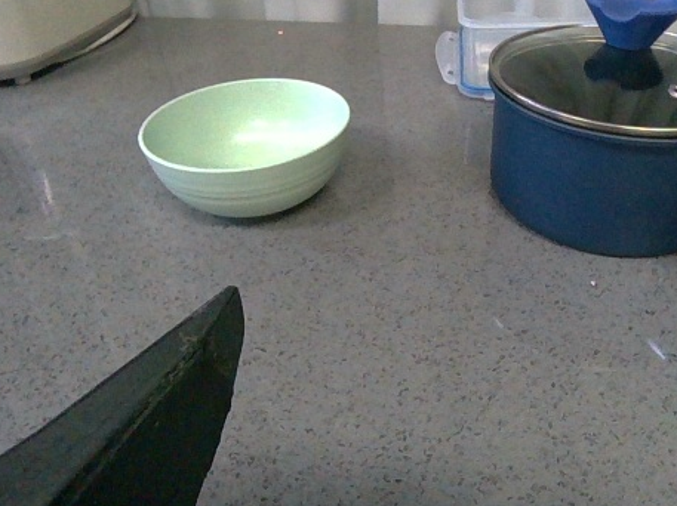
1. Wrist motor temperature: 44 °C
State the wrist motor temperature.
44 °C
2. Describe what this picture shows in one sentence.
A pale green bowl and a dark blue pot with a glass lid sit on a gray countertop, with a clear plastic container behind the pot and a dark gripper finger at the lower left.
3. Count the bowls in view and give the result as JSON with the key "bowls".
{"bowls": 1}
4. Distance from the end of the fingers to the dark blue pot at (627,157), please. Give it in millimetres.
233
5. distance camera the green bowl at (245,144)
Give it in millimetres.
442
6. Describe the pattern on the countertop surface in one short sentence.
The countertop is gray with small dark speckles all over it.
